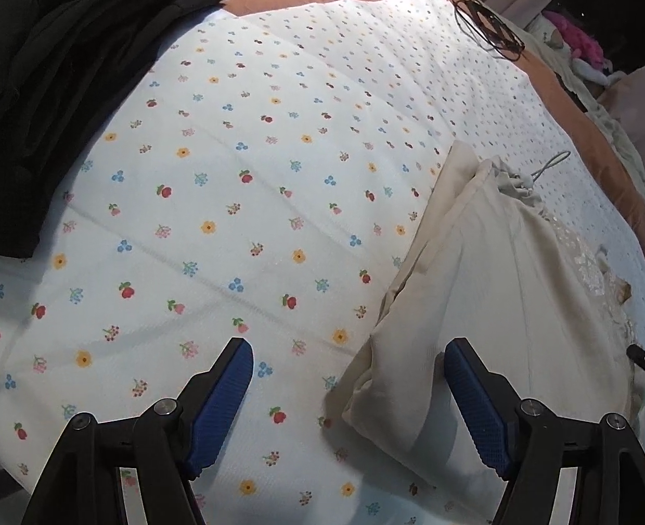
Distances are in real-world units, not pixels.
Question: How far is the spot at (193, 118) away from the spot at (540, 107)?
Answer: Approximately 28.0 inches.

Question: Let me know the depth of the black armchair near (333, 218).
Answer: I can't answer that: there isn't a black armchair in the photo.

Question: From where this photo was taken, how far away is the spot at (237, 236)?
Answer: Approximately 6.2 inches.

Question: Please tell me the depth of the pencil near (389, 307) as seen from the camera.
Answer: The camera can't see the pencil from here.

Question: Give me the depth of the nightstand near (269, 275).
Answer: This image doesn't seem to have a nightstand in it.

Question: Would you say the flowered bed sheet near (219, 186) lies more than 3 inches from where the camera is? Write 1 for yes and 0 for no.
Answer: 1

